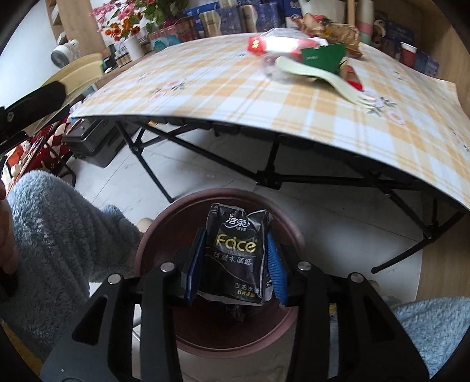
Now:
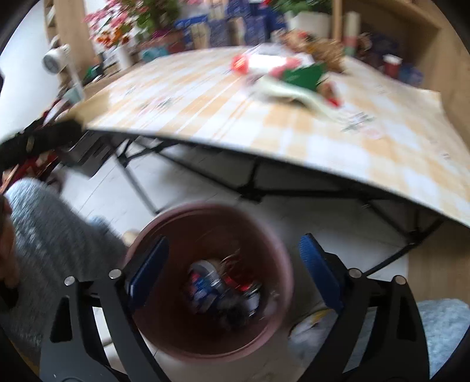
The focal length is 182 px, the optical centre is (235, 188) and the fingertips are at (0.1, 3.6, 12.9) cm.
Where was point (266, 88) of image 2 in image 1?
[284, 68]
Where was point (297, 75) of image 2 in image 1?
[316, 56]
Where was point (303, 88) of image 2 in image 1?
[322, 69]
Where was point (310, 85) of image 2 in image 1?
[329, 67]
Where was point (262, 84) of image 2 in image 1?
[279, 65]
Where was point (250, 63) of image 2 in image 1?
[267, 43]
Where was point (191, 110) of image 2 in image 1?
[206, 92]
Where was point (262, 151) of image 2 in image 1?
[285, 130]
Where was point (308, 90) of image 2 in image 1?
[327, 72]
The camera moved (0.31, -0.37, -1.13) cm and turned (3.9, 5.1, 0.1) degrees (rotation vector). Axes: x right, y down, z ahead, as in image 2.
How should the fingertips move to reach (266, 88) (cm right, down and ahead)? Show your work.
Same point in image 1: (284, 68)
Lens distortion: too large to triangulate
Depth: about 18.0 cm
Right of the camera: about 3.5 cm
Down from the camera: about -11.2 cm
From the fingertips = (right, down, depth) - fingertips = (3.5, -11.2, 18.0) - (0.1, 3.6, 12.9) = (3.4, -14.8, 5.1) cm
Would closing now pinch that exact spot? no
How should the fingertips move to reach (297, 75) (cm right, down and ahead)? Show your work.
Same point in image 1: (316, 56)
Lens distortion: too large to triangulate
Depth: about 16.2 cm
Right of the camera: about 6.8 cm
Down from the camera: about -12.4 cm
From the fingertips = (right, down, depth) - fingertips = (6.8, -12.4, 16.2) - (0.1, 3.6, 12.9) = (6.7, -16.0, 3.3) cm
Would closing now pinch that exact spot? no
